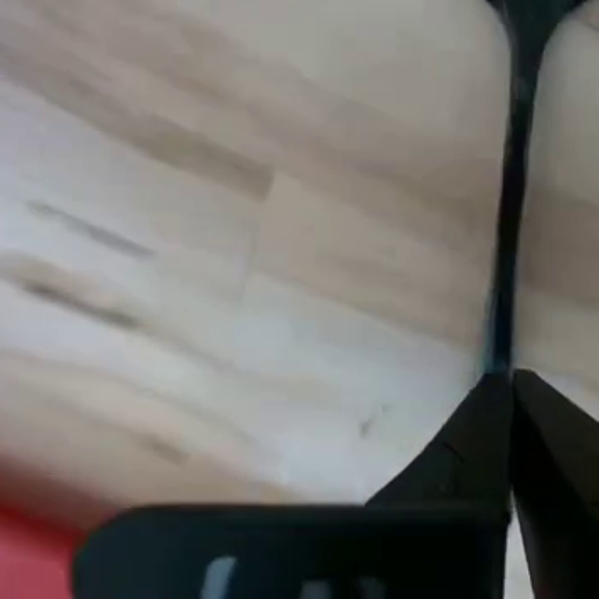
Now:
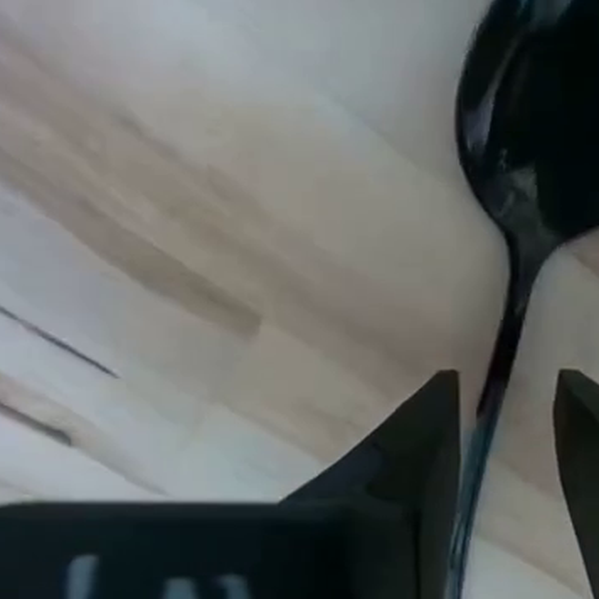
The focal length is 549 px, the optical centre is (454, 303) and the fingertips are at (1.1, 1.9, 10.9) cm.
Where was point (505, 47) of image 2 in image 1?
out of view
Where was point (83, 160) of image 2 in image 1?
[63, 34]
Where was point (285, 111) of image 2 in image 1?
out of view
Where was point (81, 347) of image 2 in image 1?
[121, 231]
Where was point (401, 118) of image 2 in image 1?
out of view
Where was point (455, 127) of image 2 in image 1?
out of view
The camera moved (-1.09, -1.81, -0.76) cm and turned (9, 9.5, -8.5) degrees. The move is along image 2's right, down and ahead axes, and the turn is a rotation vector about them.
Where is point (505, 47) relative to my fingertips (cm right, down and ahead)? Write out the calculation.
Match in image 1: out of view, so can't triangulate
Depth ≈ 9.1 cm
Right of the camera = (x - centre x) × depth / focal length = (505 - 454) × 9.1 / 549 = 0.8 cm
Down from the camera = (y - centre y) × depth / focal length = (47 - 303) × 9.1 / 549 = -4.2 cm
Offset = (right, down, depth) - fingertips = (0.8, -4.2, 9.1) - (1.1, 1.9, 10.9) = (-0.3, -6.1, -1.8) cm
Between the fingers? no
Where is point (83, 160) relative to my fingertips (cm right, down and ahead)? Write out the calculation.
Match in image 1: (63, 34)
Lens distortion: small
Corrected for the turn = (63, 34) rotated by (-9, -9.5, 8.5) degrees = (-12, 43)
Shift in y = 43 - 160 = -117 px
Pixels from centre = 43 - 303 = -260 px
Depth = (focal length × move down - pixels from centre × move ahead) / shift = (549 × (-1.81) - (-260) × (-0.76)) / (-117) = (-993.69 - 197.6) / (-117) = -1191.29 / (-117) = 10.2 cm
Right of the camera = (x - centre x) × depth / focal length = (83 - 454) × 10.2 / 549 = -6.9 cm
Down from the camera = (y - centre y) × depth / focal length = (160 - 303) × 10.2 / 549 = -2.7 cm
Offset = (right, down, depth) - fingertips = (-6.9, -2.7, 10.2) - (1.1, 1.9, 10.9) = (-8.0, -4.6, -0.7) cm
Between the fingers? no
